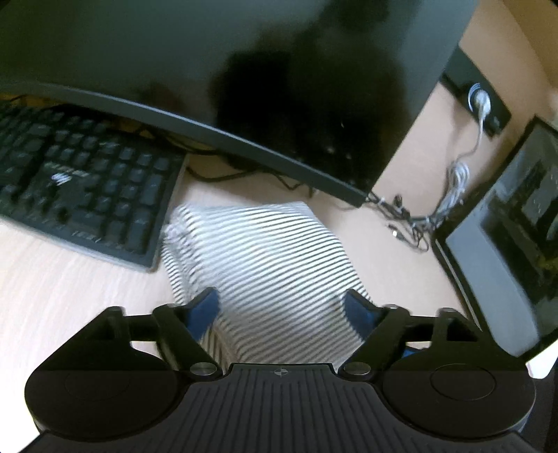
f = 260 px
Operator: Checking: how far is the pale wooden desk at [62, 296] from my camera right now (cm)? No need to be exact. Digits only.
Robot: 14
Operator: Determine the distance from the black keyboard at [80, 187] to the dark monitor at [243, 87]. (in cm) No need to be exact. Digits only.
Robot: 16
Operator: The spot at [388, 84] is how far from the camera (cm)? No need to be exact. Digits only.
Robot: 18
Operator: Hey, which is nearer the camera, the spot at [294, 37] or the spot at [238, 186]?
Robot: spot at [294, 37]
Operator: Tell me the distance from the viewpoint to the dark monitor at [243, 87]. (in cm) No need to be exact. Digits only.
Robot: 18
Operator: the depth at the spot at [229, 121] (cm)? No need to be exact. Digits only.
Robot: 20
